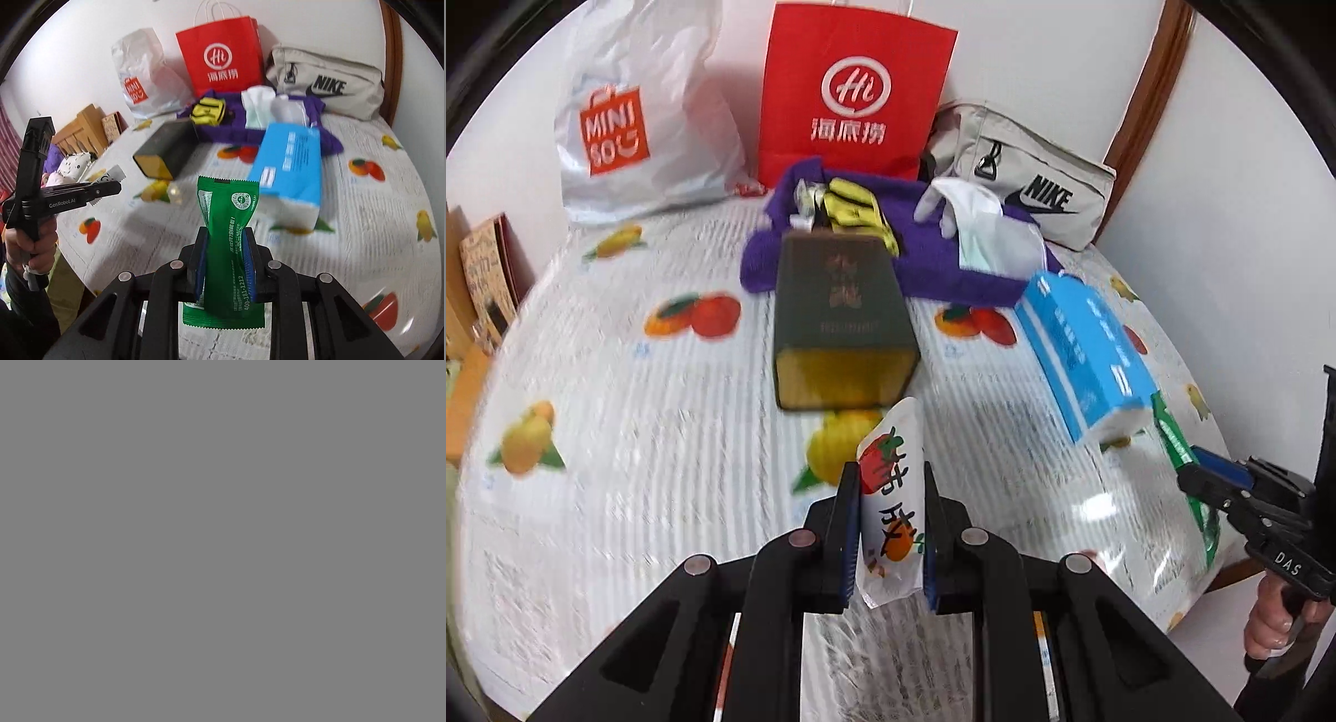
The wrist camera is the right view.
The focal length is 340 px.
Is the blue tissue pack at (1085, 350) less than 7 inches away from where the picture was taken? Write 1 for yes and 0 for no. 0
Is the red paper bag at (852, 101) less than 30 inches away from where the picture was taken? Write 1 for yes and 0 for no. 1
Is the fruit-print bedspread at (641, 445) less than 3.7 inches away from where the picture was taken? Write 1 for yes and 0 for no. 0
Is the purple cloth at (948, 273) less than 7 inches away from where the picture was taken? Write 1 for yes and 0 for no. 0
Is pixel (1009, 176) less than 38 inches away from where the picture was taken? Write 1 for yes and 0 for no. 1
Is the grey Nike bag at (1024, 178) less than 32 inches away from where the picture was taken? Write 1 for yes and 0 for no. 1
